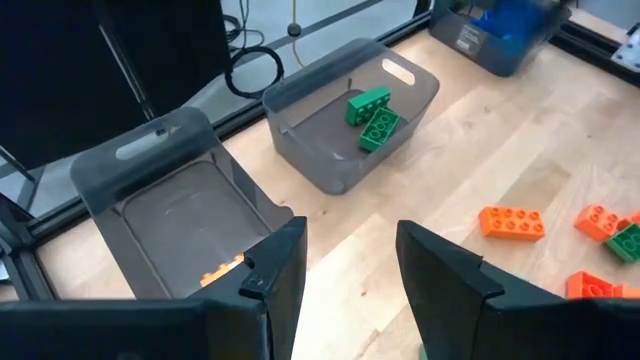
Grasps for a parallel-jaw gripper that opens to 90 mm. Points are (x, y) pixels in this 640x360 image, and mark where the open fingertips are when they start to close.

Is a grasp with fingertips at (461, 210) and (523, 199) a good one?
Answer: No

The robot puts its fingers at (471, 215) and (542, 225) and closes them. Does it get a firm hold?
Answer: Yes

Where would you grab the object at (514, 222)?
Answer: [[503, 198], [517, 257]]

